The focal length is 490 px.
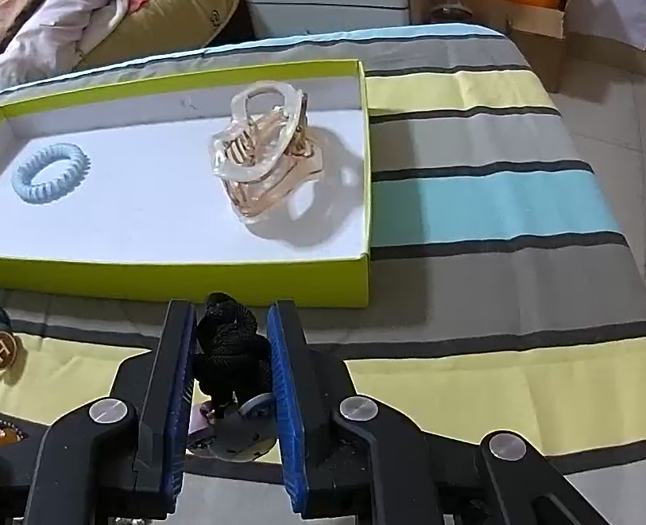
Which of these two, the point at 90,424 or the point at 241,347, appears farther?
the point at 241,347

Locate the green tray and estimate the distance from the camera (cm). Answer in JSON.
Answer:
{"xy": [135, 277], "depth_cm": 19.6}

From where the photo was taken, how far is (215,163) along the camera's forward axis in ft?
0.697

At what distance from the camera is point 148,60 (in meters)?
0.369

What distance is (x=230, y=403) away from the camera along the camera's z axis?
113mm

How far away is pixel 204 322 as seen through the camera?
117 millimetres

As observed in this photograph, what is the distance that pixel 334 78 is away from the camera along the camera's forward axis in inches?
10.99

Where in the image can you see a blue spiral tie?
(49,175)

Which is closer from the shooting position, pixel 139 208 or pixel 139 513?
pixel 139 513

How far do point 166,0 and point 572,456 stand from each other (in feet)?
3.245

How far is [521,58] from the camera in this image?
12.41 inches

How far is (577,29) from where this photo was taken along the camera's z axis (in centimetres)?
113.5

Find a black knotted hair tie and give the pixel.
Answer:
(226, 359)

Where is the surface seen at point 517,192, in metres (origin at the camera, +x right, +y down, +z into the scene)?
(0.101, -0.033, 0.236)

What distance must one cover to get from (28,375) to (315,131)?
0.206 meters

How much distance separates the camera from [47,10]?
2.121ft

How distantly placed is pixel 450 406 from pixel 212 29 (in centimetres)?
99.3

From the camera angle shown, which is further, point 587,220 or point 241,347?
point 587,220

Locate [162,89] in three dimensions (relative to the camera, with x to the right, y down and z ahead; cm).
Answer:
(-10.3, -11.2, 29.1)

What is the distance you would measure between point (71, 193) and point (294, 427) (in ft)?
0.816
